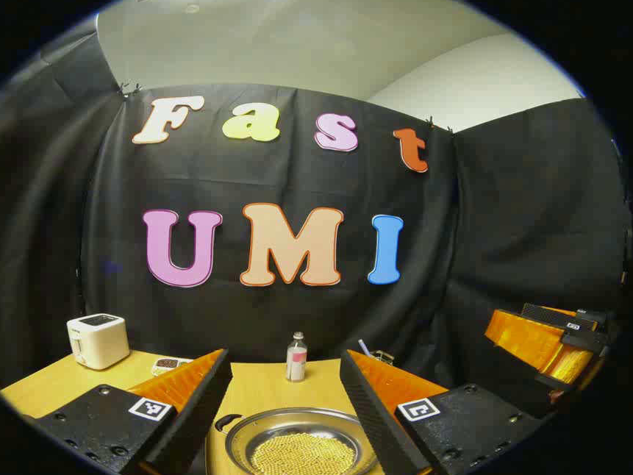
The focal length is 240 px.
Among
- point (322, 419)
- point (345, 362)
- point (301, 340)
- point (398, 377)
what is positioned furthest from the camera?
point (301, 340)

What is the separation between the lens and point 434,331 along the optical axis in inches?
35.01

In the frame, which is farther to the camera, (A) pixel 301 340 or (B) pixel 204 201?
(B) pixel 204 201

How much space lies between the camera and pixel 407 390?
87 mm

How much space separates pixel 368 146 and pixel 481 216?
0.599 meters

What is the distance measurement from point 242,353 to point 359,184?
87.1 centimetres

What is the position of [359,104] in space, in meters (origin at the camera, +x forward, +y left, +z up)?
(0.995, -0.238, 0.751)

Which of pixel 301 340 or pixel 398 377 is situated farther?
pixel 301 340

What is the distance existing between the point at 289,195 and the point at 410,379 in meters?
0.822

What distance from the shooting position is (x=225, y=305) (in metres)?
0.738

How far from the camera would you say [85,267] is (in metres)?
0.606

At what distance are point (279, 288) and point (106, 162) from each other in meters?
0.992

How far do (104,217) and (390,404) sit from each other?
1070mm

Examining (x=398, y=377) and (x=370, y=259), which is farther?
(x=370, y=259)

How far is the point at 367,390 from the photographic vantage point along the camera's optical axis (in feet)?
0.301

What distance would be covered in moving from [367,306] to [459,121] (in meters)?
1.280

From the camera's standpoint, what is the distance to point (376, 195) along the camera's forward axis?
941 mm

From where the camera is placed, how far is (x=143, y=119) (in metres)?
0.743

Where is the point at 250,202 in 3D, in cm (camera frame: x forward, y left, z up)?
(80.1, 23.1, 14.2)

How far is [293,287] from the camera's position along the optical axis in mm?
804

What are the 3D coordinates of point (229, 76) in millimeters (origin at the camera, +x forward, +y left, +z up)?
(1484, 690, 1614)

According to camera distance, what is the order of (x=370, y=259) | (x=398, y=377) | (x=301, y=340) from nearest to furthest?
(x=398, y=377) → (x=301, y=340) → (x=370, y=259)

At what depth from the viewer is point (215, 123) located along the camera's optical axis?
821 mm
